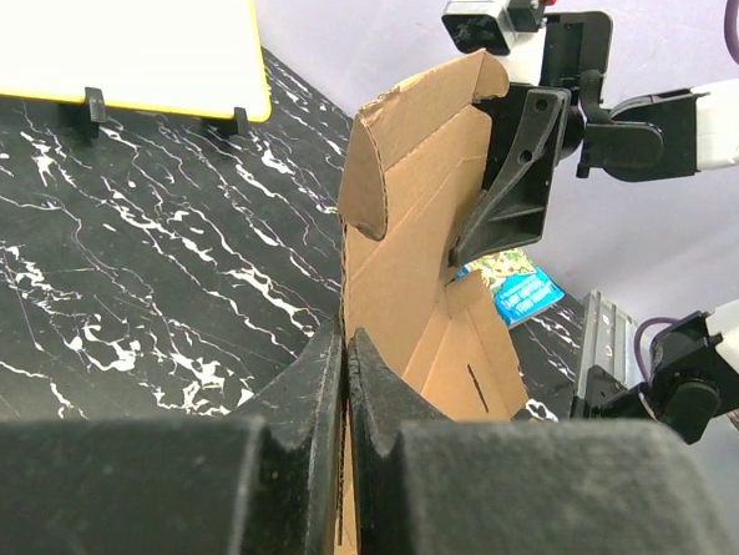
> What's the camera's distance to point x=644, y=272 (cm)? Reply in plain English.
Point x=644, y=272 has a depth from the camera of 71 cm.
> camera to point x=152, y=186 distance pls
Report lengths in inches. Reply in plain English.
Point x=152, y=186 is at a depth of 16 in.
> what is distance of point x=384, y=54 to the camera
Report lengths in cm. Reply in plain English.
From the lens, point x=384, y=54 is about 73 cm away.
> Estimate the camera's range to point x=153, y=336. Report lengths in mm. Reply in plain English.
The depth of point x=153, y=336 is 320 mm.
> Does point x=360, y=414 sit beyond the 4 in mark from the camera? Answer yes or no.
No
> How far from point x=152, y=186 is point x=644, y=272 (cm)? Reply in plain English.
In the real scene, point x=644, y=272 and point x=152, y=186 are separated by 66 cm, point to point.
